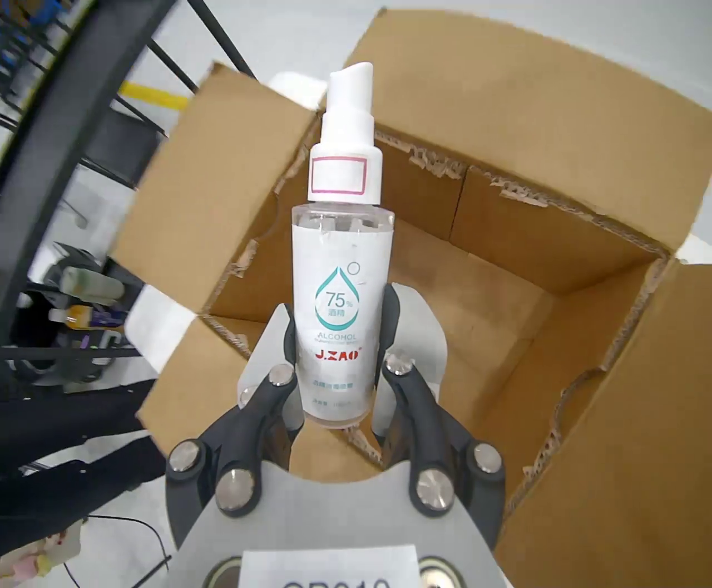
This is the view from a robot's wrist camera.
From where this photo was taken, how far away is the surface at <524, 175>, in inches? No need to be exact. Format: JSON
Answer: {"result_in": 8}
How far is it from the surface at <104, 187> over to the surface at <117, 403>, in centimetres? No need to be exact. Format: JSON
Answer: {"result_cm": 121}
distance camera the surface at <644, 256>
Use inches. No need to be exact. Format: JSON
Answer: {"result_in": 7}
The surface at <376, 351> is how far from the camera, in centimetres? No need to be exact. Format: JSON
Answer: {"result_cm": 10}
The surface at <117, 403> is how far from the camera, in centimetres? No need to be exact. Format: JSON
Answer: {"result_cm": 75}
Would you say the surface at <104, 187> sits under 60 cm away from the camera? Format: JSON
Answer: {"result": false}
